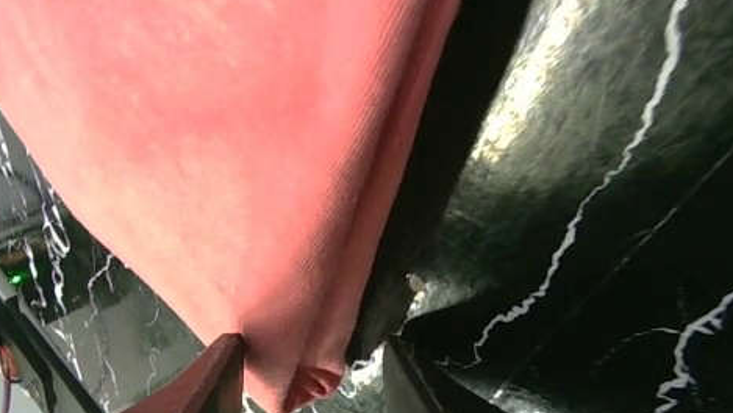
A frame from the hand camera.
[INFO] finger-to-pink cloth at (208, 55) gap (cm): 7
